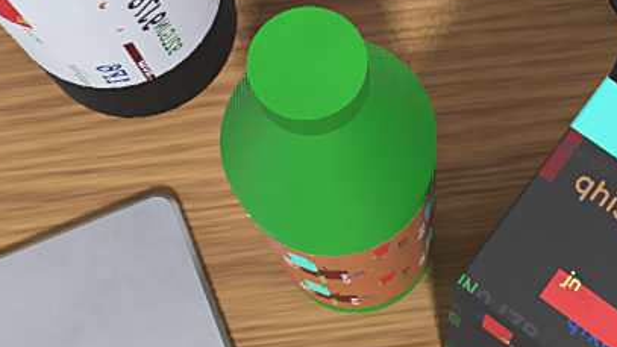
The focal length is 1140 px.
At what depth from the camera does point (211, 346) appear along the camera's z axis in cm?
46.4

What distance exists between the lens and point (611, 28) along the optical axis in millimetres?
495

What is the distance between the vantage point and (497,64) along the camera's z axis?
1.627ft

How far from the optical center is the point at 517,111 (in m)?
0.489

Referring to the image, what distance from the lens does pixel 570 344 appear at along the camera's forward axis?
10.67 inches

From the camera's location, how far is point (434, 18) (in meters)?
0.504
